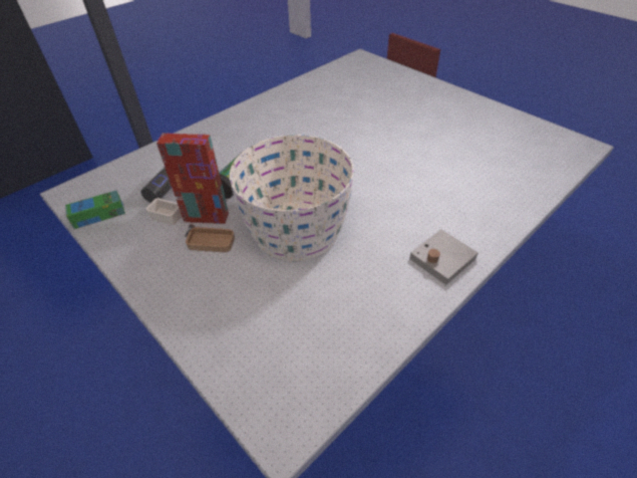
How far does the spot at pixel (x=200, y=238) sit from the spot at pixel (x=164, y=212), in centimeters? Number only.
13.7

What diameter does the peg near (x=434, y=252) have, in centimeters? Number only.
2.4

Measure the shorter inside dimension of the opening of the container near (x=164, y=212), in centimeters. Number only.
3.7

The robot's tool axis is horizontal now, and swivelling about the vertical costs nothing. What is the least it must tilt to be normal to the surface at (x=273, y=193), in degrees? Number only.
14

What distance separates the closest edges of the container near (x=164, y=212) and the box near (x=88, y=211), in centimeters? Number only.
6.4

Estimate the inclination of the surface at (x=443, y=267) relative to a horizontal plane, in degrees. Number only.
1

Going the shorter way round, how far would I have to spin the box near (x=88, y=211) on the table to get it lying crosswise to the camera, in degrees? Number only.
26

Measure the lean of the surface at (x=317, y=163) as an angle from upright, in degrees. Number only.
7

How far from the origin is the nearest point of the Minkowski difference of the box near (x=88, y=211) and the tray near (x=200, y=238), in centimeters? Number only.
19.0

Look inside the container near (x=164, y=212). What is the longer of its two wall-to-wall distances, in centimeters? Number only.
6.3

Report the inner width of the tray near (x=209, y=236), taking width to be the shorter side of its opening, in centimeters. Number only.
4.7

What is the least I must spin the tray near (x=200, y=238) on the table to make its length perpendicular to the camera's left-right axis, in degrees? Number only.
82

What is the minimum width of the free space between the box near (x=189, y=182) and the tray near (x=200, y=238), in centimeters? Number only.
3.0

